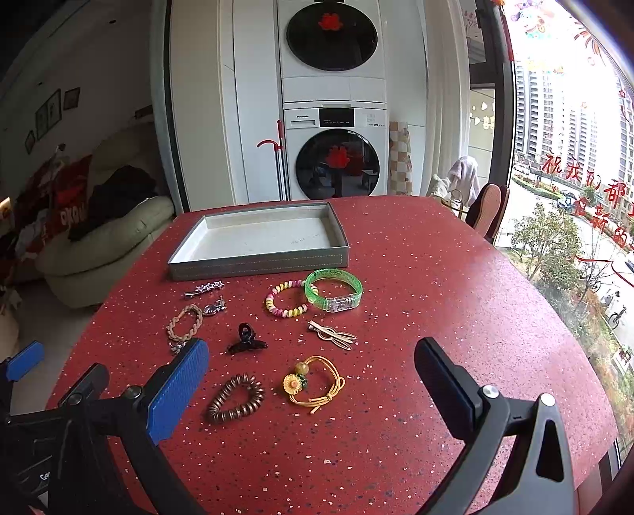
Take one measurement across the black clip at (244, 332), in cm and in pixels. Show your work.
Real size ≈ 3.0 cm
Edge pixels: (242, 323), (248, 350)
Size in pixels = √((248 − 242)² + (350 − 323)²) = 28 px
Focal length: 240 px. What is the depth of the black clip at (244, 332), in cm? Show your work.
Depth = focal length × real size / size in pixels = 240 × 3.0 / 28 = 25.7 cm
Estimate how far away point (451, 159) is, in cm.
101.3
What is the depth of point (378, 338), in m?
0.256
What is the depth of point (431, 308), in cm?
28.6
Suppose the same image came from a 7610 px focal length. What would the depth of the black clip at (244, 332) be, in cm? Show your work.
Depth = focal length × real size / size in pixels = 7610 × 3.0 / 28 = 815.4 cm
